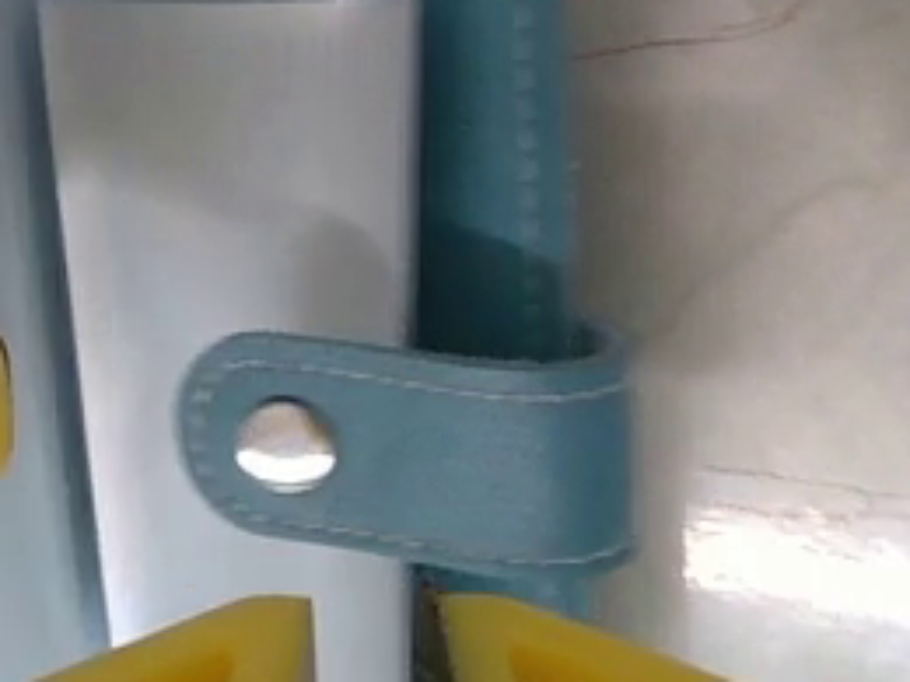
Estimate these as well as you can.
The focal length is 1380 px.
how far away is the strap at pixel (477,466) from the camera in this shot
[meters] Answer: 0.129 meters
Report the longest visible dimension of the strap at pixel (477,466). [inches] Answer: 1.7 inches
